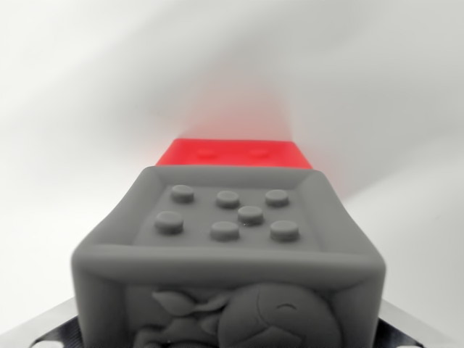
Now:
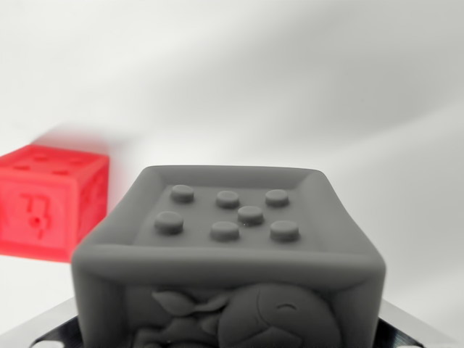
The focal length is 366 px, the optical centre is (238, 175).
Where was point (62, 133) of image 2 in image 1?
[225, 116]
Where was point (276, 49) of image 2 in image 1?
out of view
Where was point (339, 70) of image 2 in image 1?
out of view
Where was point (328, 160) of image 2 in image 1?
out of view
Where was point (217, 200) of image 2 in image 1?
moved
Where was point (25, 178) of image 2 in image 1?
hidden
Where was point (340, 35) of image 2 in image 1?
out of view
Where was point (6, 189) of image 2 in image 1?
hidden
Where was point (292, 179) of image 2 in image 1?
moved
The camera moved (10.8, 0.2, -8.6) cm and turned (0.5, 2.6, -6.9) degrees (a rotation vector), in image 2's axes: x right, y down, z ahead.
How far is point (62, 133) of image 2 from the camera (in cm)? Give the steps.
Match in image 1: (225, 116)
Lens distortion: small
With the camera's turn undone = (225, 116) rotated by (-0.5, -2.6, 6.9) degrees = (215, 117)
Shift in x = 215 - 62 = 153 px
Pixels from centre = 215 - 238 = -23 px
Depth = (focal length × move right - pixels from centre × move ahead) / shift = (366 × 10.8 - (-23) × (-8.6)) / 153 = (3952.8 - 197.8) / 153 = 3755 / 153 = 24.5 cm
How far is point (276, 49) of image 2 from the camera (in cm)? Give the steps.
Match in image 1: out of view, so can't triangulate
Depth by eye ≈ 23.3 cm
